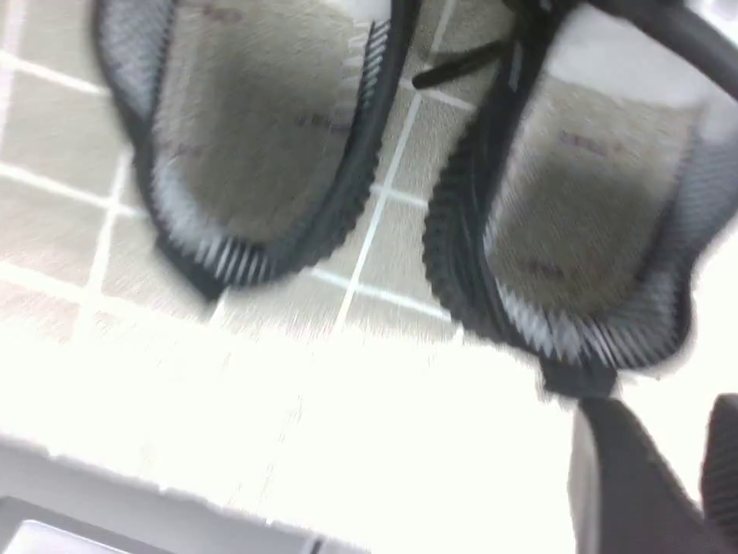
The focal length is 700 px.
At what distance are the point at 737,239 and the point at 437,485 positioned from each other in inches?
6.37

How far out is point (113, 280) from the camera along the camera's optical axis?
297mm

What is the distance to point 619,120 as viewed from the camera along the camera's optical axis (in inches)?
10.57

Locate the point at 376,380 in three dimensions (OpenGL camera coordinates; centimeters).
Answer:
(0.3, -4.4, -29.8)

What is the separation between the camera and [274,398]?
0.989 ft

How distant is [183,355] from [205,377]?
0.01 meters

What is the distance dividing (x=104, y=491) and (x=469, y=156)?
21.5 centimetres

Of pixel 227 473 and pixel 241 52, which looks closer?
pixel 241 52

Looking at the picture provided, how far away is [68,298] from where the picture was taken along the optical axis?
0.30 metres

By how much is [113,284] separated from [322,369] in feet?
0.31

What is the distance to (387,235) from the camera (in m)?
0.29

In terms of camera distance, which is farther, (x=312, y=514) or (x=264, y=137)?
(x=312, y=514)

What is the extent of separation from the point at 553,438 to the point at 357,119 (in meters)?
0.16

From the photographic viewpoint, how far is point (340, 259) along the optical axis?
290mm

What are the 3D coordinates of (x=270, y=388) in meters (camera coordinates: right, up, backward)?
(-0.042, -0.048, -0.301)

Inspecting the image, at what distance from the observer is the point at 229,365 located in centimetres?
30.0

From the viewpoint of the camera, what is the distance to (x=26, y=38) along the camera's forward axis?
28.0 cm

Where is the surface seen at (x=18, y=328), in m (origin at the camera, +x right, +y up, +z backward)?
(-0.149, -0.022, -0.303)

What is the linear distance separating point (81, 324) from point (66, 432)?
50mm

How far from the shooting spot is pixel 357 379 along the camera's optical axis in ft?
0.98
